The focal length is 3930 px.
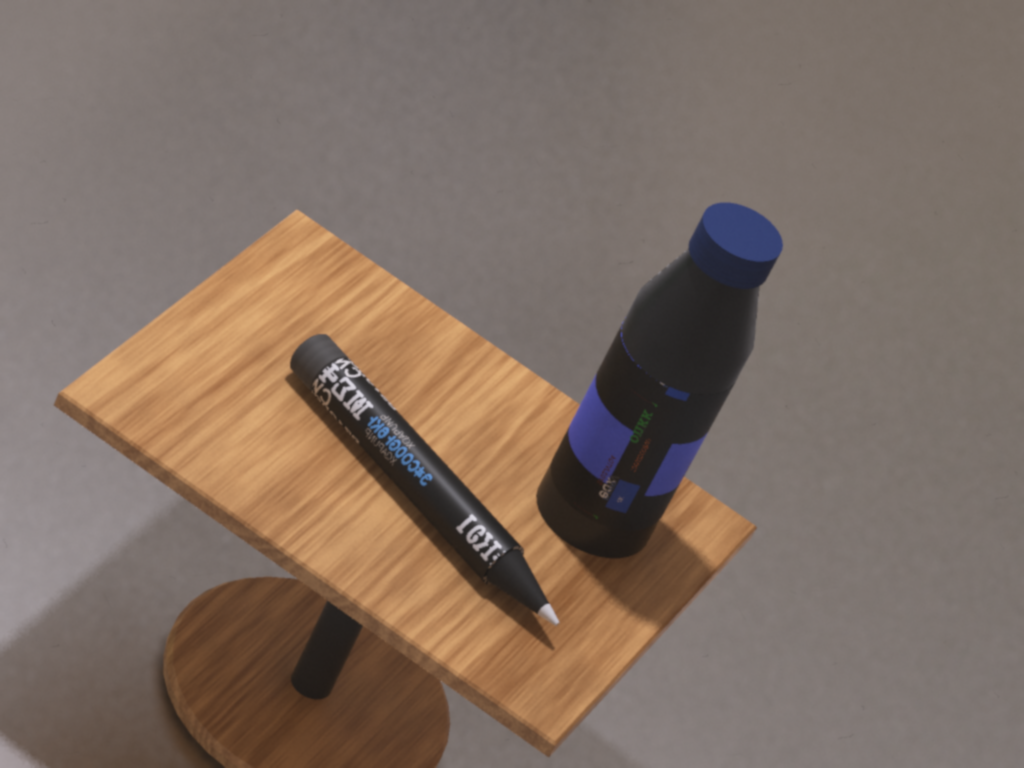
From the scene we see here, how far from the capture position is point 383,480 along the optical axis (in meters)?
1.413

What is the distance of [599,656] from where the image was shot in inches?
54.57

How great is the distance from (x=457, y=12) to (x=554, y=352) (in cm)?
23.7

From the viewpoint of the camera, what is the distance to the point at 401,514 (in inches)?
55.24

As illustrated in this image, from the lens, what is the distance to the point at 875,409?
1775 mm

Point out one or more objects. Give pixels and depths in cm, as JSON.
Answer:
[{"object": "bottle", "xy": [660, 387], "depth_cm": 137.4}]

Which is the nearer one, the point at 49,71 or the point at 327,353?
the point at 327,353

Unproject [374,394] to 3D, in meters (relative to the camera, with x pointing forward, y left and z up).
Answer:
(1.417, 0.050, -0.004)

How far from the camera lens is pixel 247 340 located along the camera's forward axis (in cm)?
144.2

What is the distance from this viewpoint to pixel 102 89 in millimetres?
1740

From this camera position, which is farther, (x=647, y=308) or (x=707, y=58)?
(x=707, y=58)

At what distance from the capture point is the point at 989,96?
200.4 cm

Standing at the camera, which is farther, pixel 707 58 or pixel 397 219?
pixel 707 58

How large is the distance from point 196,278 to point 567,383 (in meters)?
0.169

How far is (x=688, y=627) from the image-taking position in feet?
5.310

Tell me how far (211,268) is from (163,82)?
0.123m

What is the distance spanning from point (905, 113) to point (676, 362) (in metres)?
0.627

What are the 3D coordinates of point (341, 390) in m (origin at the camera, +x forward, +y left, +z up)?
(1.417, 0.061, -0.002)
